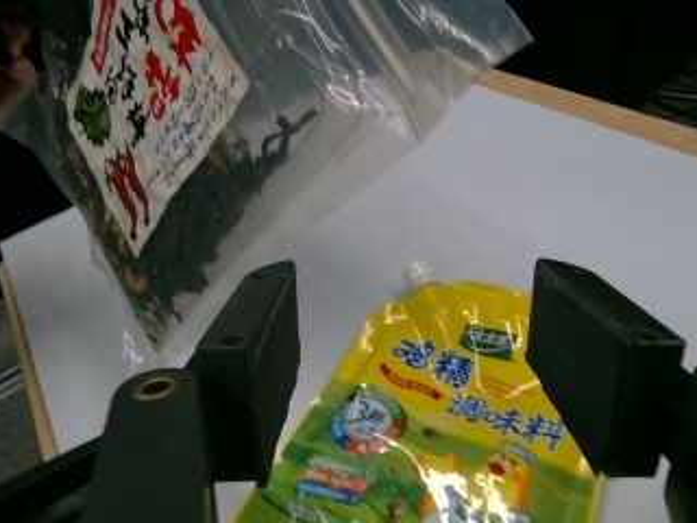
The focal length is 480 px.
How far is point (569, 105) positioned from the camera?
19.45 inches

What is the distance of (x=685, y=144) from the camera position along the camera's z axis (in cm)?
41.5

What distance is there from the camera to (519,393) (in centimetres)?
25.6

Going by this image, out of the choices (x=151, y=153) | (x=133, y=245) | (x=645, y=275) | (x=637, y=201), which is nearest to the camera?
(x=151, y=153)

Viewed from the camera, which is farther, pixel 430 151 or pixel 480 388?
pixel 430 151

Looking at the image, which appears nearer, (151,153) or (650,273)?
(151,153)

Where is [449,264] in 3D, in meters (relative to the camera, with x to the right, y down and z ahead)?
(0.075, 0.002, 0.347)

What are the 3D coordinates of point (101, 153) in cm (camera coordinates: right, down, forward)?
(-12.5, -5.5, 24.7)

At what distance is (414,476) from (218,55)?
0.203m

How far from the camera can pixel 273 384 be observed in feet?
0.261

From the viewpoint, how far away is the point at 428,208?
39.8 cm

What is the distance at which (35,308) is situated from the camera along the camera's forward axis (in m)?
0.396

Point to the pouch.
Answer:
(436,426)

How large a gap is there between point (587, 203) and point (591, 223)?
24mm

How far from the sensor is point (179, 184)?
21.6 cm

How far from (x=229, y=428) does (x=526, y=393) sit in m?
0.222

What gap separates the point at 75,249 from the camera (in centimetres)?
44.5

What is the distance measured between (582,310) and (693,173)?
0.387 m
